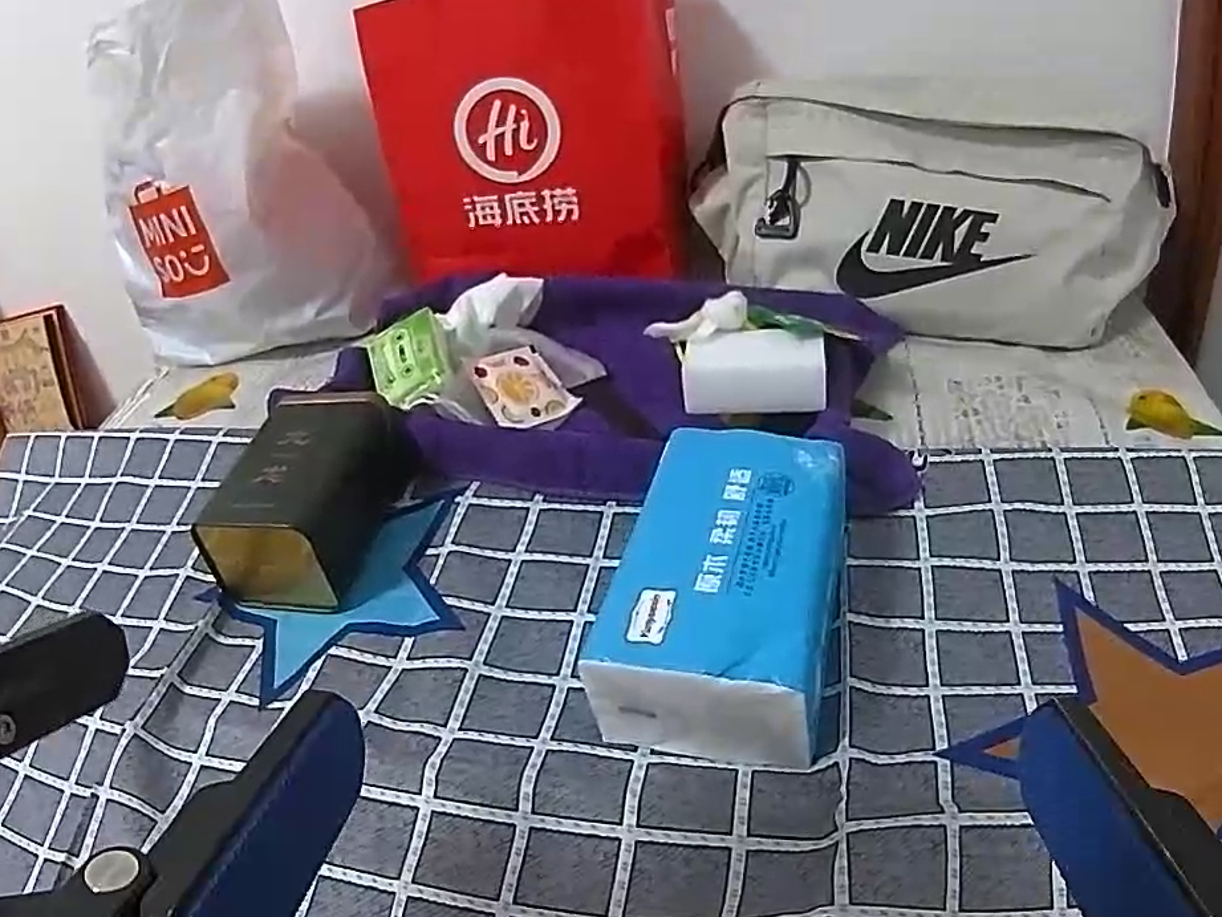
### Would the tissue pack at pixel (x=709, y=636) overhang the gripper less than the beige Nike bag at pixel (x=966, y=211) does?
yes

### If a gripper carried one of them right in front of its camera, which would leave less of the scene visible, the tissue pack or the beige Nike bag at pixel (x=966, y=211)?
the beige Nike bag

